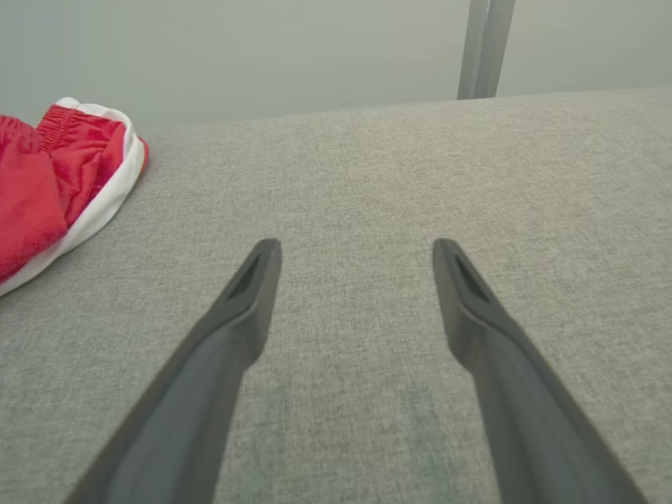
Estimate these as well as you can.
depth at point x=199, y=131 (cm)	32.3
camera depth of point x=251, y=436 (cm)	12.9
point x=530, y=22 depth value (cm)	59.2
